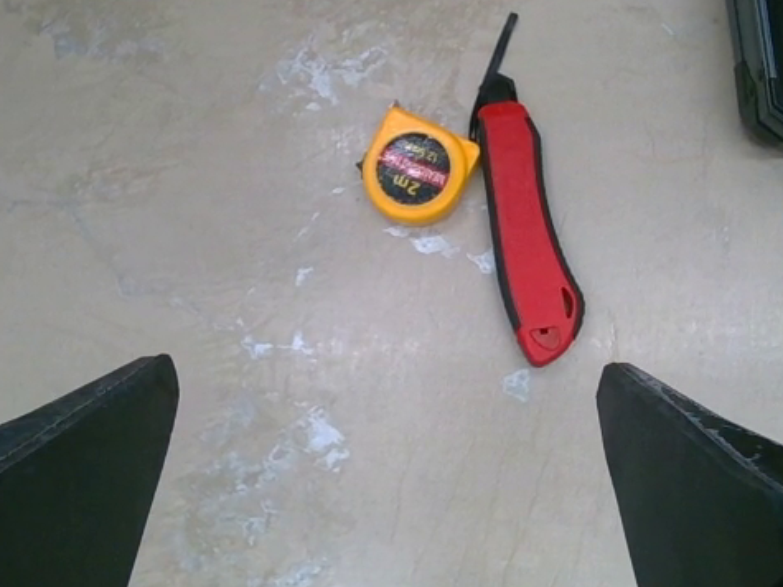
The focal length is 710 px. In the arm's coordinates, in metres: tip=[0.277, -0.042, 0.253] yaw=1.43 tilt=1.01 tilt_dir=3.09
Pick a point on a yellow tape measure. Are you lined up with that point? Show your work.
Yellow tape measure: at (421, 165)
Spot straight below the gripper: (466, 372)
Offset right in the picture ≈ -0.022 m
Offset up in the picture ≈ 0.110 m
Picture right, in the arm's axes = (cos(yaw), sin(yaw)) = (cos(1.43), sin(1.43)) = (0.140, 0.990)
Picture up, in the arm's axes = (-sin(yaw), cos(yaw)) = (-0.990, 0.140)
Move = offset right × picture right + offset up × picture up = -0.022 × (0.140, 0.990) + 0.110 × (-0.990, 0.140) = (-0.112, -0.006) m
Target = tip + move = (0.277, -0.042) + (-0.112, -0.006) = (0.165, -0.048) m
Length of the move = √((-0.112)² + (-0.006)²) = 0.112 m
Lined up (within 0.02 m)? 0.112 ≥ 0.02, so no
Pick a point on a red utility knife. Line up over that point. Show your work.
Red utility knife: at (529, 236)
Spot straight below the gripper: (466, 372)
Offset right in the picture ≈ 0.035 m
Offset up in the picture ≈ 0.071 m
Picture right, in the arm's axes = (cos(yaw), sin(yaw)) = (cos(1.43), sin(1.43)) = (0.140, 0.990)
Picture up, in the arm's axes = (-sin(yaw), cos(yaw)) = (-0.990, 0.140)
Move = offset right × picture right + offset up × picture up = 0.035 × (0.140, 0.990) + 0.071 × (-0.990, 0.140) = (-0.065, 0.045) m
Target = tip + move = (0.277, -0.042) + (-0.065, 0.045) = (0.212, 0.003) m
Length of the move = √((-0.065)² + 0.045²) = 0.079 m
Already lined up (within 0.02 m)? 0.079 ≥ 0.02, so no
